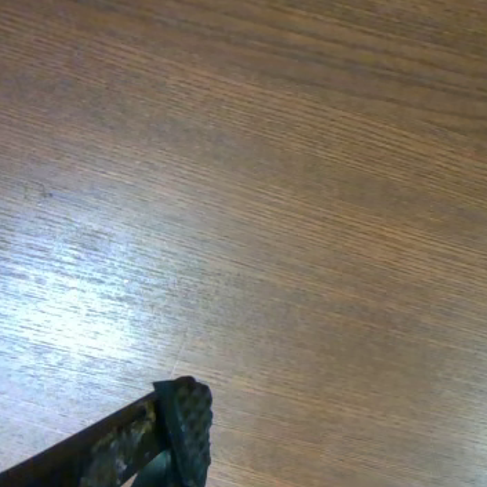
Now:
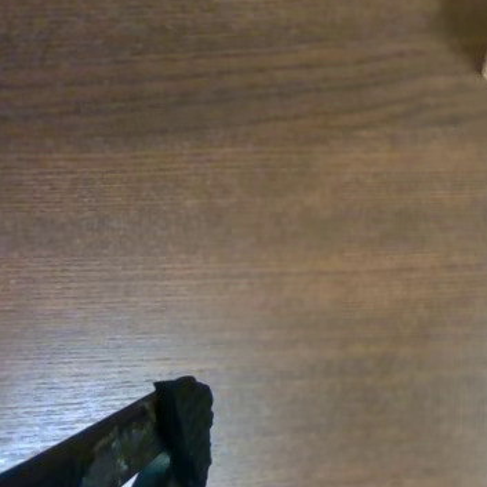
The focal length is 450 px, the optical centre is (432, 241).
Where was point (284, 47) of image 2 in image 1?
[415, 40]
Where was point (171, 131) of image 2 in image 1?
[298, 81]
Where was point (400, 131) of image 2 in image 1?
out of view
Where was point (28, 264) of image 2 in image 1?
[153, 152]
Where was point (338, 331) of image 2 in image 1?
[381, 287]
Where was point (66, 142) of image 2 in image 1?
[210, 63]
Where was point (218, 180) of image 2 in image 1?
[325, 134]
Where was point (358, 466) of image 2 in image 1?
[362, 392]
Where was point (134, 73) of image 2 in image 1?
[282, 22]
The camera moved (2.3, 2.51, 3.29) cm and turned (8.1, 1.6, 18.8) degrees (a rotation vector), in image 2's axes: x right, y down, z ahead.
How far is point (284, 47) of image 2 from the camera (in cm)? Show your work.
In image 1: (415, 40)
Lens distortion: small
Corrected for the turn = (415, 40) rotated by (-8.1, -1.6, -18.8) degrees = (353, 128)
Disparity in y = 128 - 47 = 81 px
Pixels from centre = 128 - 241 = -113 px
Depth = (focal length · move down - pixels from centre · move ahead) / disparity = (450 · 2.51 - (-113) · 3.29) / 81 = (1129.5 - (-371.77)) / 81 = 1501.27 / 81 = 18.5 cm
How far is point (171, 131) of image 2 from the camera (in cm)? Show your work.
In image 1: (298, 81)
Lens distortion: small
Corrected for the turn = (298, 81) rotated by (-8.1, -1.6, -18.8) degrees = (255, 199)
Disparity in x = 255 - 171 = 84 px
Pixels from centre = 255 - 432 = -177 px
Depth = (focal length · move right - pixels from centre · move ahead) / disparity = (450 · 2.3 - (-177) · 3.29) / 84 = (1035 - (-582.33)) / 84 = 1617.33 / 84 = 19.3 cm
